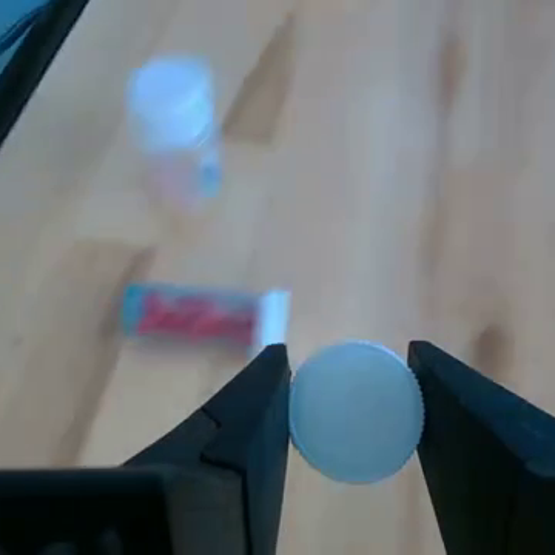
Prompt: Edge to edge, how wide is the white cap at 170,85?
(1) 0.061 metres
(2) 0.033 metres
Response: 2

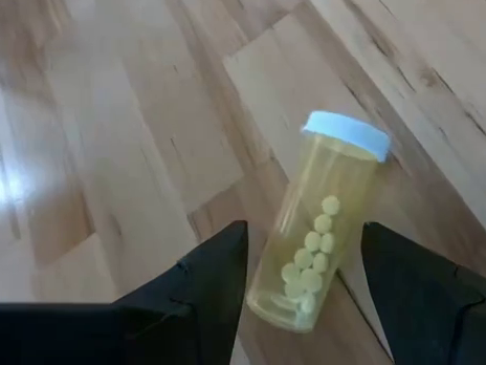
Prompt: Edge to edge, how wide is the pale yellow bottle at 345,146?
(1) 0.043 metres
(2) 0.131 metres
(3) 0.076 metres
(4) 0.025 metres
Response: 4

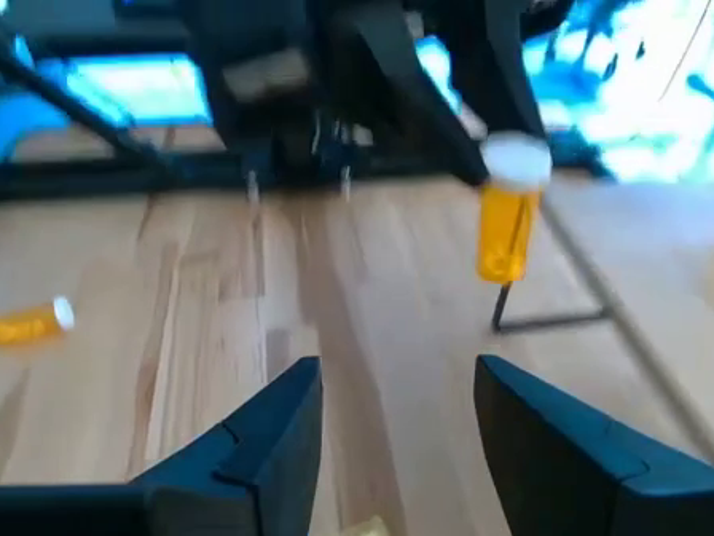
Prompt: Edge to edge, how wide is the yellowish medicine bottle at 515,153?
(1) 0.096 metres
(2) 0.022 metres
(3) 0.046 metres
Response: 2

